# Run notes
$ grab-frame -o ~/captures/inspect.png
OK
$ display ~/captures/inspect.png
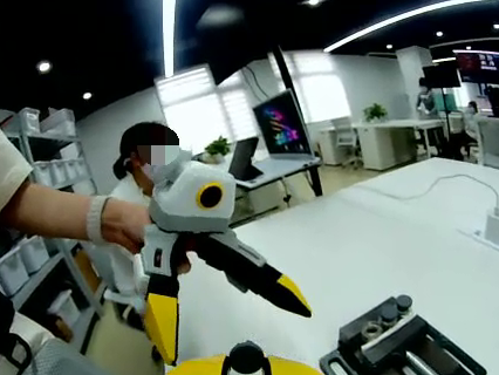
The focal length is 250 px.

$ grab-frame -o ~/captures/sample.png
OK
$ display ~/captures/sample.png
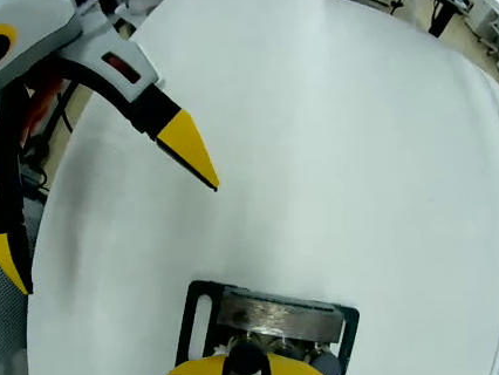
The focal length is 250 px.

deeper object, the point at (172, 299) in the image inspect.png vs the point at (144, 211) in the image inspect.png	the point at (144, 211) in the image inspect.png
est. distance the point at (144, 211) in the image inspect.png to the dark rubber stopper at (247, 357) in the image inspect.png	20 cm
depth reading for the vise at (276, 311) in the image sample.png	13 cm
